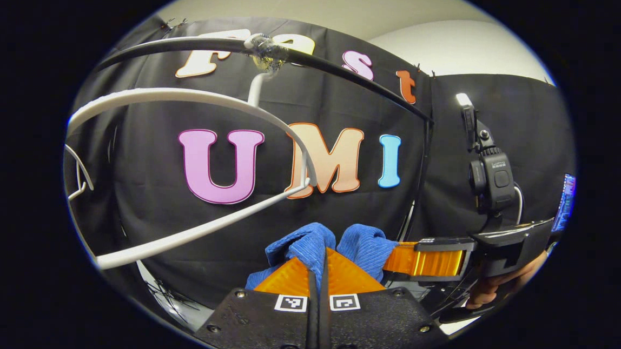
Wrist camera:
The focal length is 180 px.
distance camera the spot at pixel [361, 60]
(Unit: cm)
It's about 69.6 centimeters away.

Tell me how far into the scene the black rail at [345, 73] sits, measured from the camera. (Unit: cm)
Maybe 18.1 centimeters.

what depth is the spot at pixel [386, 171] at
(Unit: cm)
Maybe 78.6 centimeters.

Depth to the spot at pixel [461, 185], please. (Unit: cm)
The depth is 63.5 centimeters.

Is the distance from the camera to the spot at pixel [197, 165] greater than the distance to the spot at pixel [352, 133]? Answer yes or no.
No.

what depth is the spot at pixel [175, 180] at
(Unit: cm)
Roughly 46.3 centimeters.

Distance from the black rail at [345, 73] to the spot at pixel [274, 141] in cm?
45.1 centimeters or so.

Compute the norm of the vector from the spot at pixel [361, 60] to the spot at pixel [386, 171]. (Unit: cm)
I get 68.1 centimeters.

